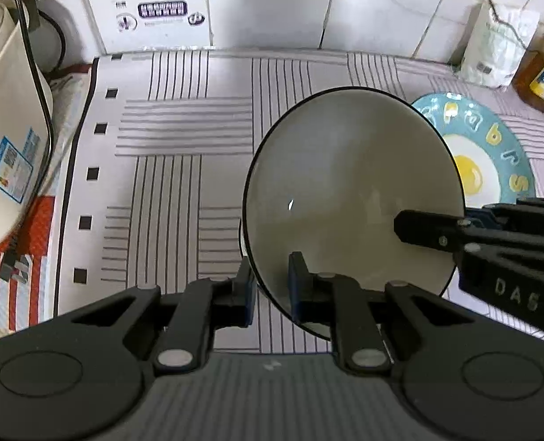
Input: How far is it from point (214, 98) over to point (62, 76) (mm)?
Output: Roughly 236 mm
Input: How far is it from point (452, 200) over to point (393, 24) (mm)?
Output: Roughly 336 mm
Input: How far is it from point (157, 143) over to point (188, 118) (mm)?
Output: Roughly 45 mm
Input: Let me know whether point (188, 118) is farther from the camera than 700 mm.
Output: No
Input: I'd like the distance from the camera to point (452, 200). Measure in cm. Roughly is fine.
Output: Roughly 15 cm
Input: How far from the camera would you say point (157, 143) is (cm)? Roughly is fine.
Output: Roughly 34 cm
